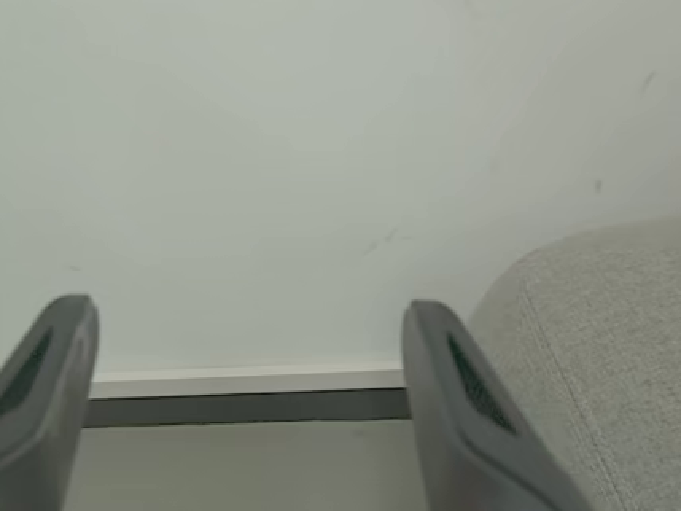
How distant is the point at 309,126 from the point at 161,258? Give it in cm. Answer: 19 centimeters
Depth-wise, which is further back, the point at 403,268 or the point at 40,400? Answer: the point at 403,268
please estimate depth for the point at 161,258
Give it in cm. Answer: 73 centimeters
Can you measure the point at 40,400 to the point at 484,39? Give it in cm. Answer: 61 centimeters
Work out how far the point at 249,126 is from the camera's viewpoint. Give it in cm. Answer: 67 centimeters
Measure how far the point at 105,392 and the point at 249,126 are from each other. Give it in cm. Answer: 33 centimeters
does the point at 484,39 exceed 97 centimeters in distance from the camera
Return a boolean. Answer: false
